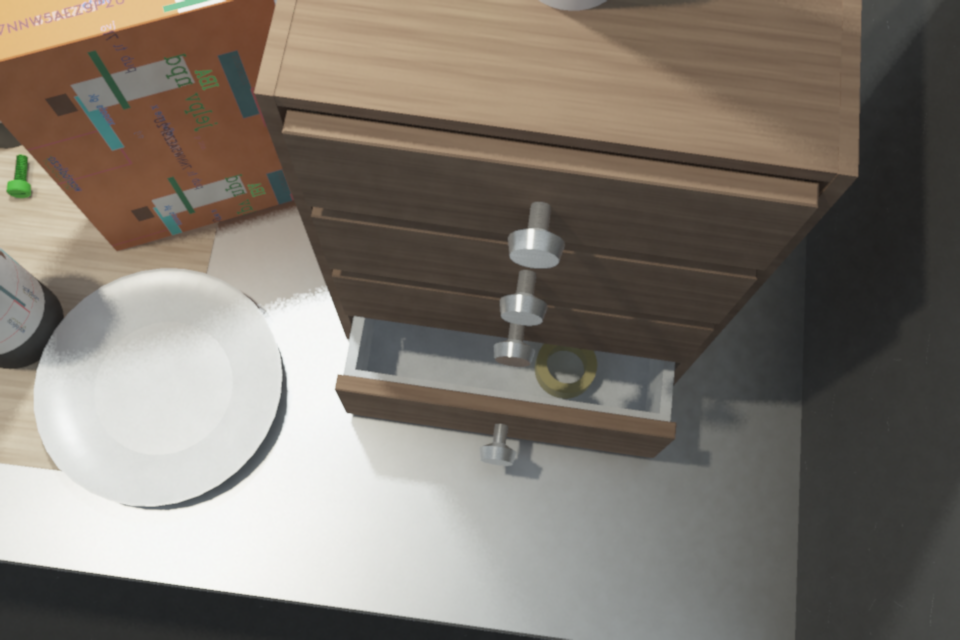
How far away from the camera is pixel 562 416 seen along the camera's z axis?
0.680 metres

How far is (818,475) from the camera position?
72.0 centimetres

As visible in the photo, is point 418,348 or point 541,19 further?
point 418,348

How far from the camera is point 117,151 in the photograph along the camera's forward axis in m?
0.672

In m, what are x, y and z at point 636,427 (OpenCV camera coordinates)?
(0.111, 0.076, 0.679)

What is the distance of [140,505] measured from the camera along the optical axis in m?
0.723

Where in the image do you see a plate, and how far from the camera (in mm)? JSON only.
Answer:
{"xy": [157, 387], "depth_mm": 766}

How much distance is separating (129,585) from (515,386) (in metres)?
0.944

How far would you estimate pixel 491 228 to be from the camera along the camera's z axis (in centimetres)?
50.5

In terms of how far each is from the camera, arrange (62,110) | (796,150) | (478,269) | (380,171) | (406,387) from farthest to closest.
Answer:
1. (406,387)
2. (62,110)
3. (478,269)
4. (380,171)
5. (796,150)

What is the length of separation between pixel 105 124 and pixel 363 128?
0.285 meters

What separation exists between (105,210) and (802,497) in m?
0.586

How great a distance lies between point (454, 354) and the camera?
0.774 metres

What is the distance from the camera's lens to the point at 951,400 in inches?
20.83

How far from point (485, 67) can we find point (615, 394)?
1.275 feet

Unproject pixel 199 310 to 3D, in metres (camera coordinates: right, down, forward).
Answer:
(-0.229, -0.008, 0.782)

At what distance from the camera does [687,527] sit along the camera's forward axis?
74.7 cm

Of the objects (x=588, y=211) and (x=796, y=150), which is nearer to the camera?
(x=796, y=150)
